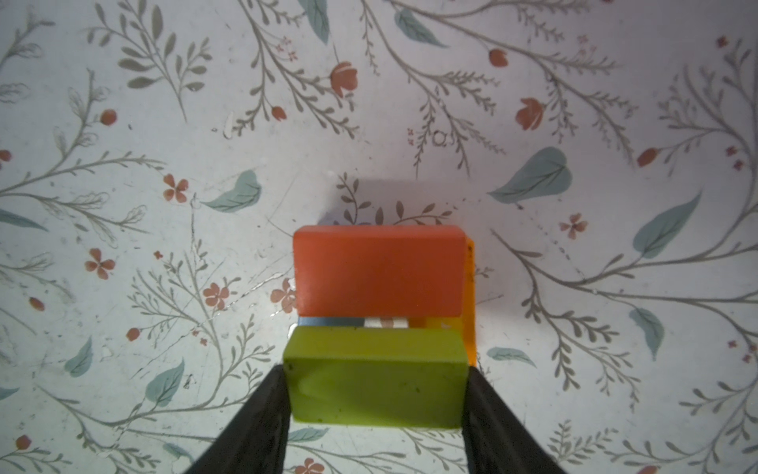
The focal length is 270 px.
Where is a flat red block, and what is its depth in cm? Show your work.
Location: (379, 271)
Opposite edges: (295, 271), (467, 271)
Size in pixels = 467 - 295 = 172 px
True size: about 6.0 cm
Depth = focal length * true size / size in pixels = 270 * 6.0 / 172 = 9.4 cm
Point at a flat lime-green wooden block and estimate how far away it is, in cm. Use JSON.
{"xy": [377, 390], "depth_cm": 8.7}
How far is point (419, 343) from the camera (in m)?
0.089
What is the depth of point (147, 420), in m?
0.144
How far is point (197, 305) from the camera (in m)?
0.130
